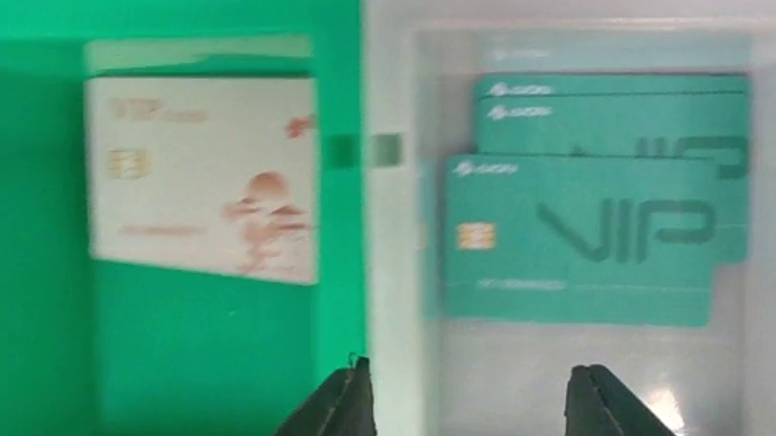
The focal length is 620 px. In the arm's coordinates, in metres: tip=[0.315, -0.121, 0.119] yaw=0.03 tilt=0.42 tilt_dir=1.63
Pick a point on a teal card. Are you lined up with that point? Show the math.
Teal card: pixel (555, 240)
Going straight down, the gripper lands at: (474, 276)
Error right in the image: about 0.026 m
Error up in the image: about 0.011 m
Image right, in the arm's axes = (cos(yaw), sin(yaw)) = (cos(0.03), sin(0.03)) = (1.000, 0.030)
Image up, in the arm's axes = (-sin(yaw), cos(yaw)) = (-0.030, 1.000)
Move = error right * image right + error up * image up = 0.026 * (1.000, 0.030) + 0.011 * (-0.030, 1.000) = (0.026, 0.012) m
Target = tip + move = (0.315, -0.121) + (0.026, 0.012) = (0.341, -0.109) m
Distance to move = sqrt(0.026^2 + 0.012^2) = 0.029 m
Lined up (within 0.02 m)? 0.029 >= 0.02, so no
